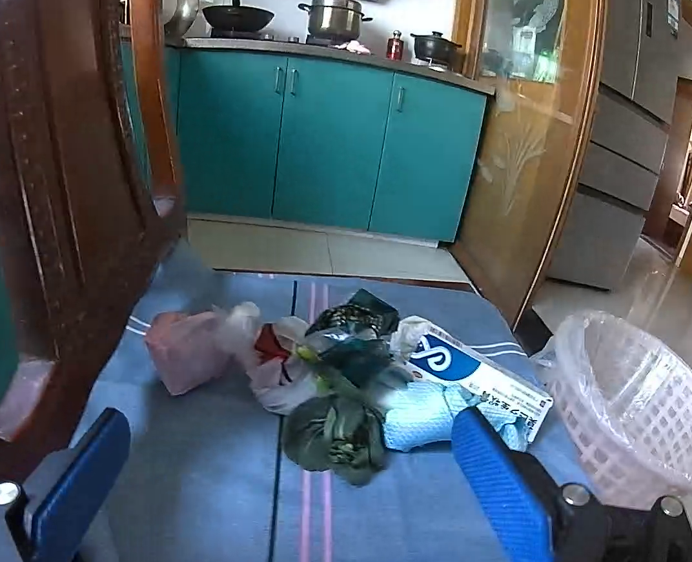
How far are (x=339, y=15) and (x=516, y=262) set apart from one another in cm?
125.3

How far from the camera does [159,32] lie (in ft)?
1.060

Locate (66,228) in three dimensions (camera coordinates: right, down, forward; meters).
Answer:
(-0.165, -0.034, 0.193)

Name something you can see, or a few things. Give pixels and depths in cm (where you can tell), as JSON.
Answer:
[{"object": "grey fridge", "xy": [620, 111]}, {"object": "blue chair cushion", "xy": [202, 518], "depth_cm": 20.3}, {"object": "white plastic bag", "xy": [273, 368], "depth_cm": 28.2}, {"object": "light blue cloth", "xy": [425, 423], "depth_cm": 26.9}, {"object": "glass-panelled wooden partition", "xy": [531, 111]}, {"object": "white lattice bin", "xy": [641, 401]}]

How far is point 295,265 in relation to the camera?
57.41 inches

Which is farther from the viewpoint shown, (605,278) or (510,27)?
(605,278)

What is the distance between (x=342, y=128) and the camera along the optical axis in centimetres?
152.5

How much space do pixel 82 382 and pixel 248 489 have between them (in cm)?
12.9

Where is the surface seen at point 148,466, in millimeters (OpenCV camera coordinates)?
(-132, 128, 225)

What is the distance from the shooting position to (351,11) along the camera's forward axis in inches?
57.72

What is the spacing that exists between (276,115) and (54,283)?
145.0cm

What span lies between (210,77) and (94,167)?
4.491 ft

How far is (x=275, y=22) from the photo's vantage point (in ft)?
5.228

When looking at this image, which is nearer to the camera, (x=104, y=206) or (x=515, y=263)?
(x=104, y=206)

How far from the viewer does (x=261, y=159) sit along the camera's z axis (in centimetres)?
154.1

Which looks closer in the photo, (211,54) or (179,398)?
(179,398)

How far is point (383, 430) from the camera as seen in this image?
0.278m

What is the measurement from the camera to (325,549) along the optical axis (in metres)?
0.202
